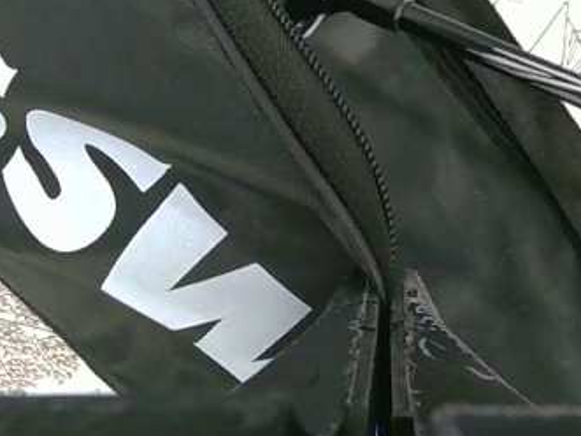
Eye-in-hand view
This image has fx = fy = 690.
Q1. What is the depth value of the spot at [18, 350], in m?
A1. Approx. 0.251 m.

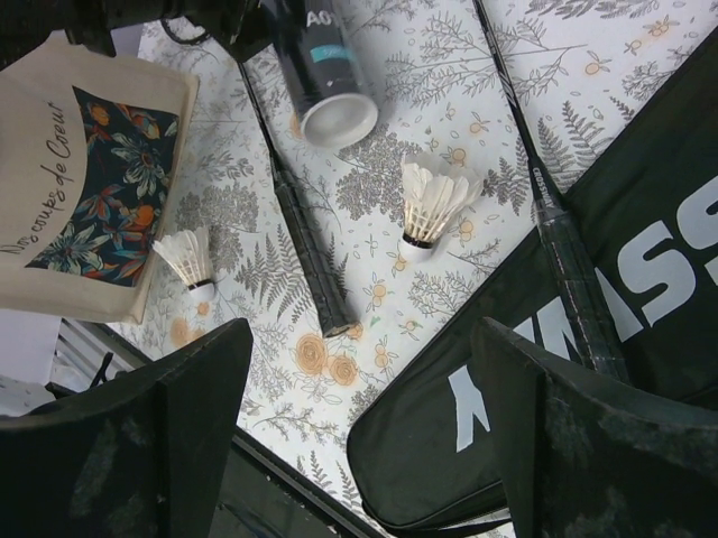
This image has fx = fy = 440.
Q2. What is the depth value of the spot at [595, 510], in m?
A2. Approx. 0.072 m.

